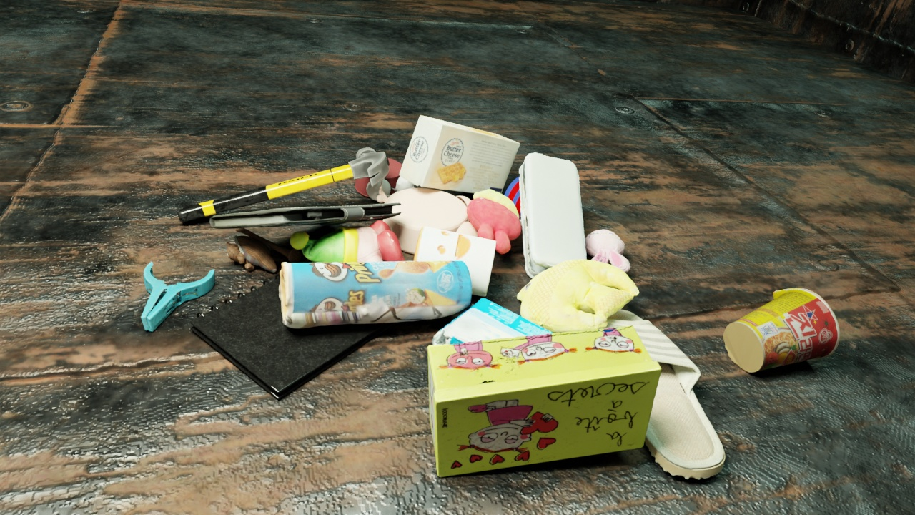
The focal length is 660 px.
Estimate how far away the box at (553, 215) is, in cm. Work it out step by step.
Endpoints: (530, 152), (540, 272)
Actual span ≈ 18.5 cm
Span in the image = sqrt((540 - 530)^2 + (272 - 152)^2) = 120 px
Depth = focal length * actual span / span in the image = 660 * 18.5 / 120 = 101.8 cm
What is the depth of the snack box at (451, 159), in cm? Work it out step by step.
Endpoints: (407, 147), (508, 173)
Actual span ≈ 17.5 cm
Span in the image = sqrt((508 - 407)^2 + (173 - 147)^2) = 104 px
Depth = focal length * actual span / span in the image = 660 * 17.5 / 104 = 111.1 cm
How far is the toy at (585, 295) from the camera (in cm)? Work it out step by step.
Endpoints: (516, 297), (638, 291)
Actual span ≈ 16.4 cm
Span in the image = sqrt((638 - 516)^2 + (297 - 291)^2) = 122 px
Depth = focal length * actual span / span in the image = 660 * 16.4 / 122 = 88.7 cm
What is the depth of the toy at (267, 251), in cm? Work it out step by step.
Endpoints: (235, 234), (301, 261)
Actual span ≈ 9.9 cm
Span in the image = sqrt((301 - 235)^2 + (261 - 234)^2) = 71 px
Depth = focal length * actual span / span in the image = 660 * 9.9 / 71 = 92.0 cm
